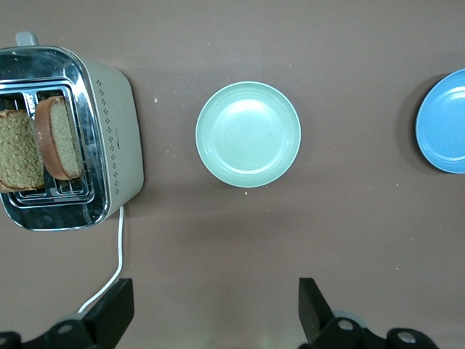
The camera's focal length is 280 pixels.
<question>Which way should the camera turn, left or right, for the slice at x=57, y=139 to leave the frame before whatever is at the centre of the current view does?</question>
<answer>right</answer>
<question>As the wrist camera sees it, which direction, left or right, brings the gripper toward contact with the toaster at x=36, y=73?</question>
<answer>left</answer>
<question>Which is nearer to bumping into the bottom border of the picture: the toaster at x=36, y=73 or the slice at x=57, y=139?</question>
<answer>the slice</answer>
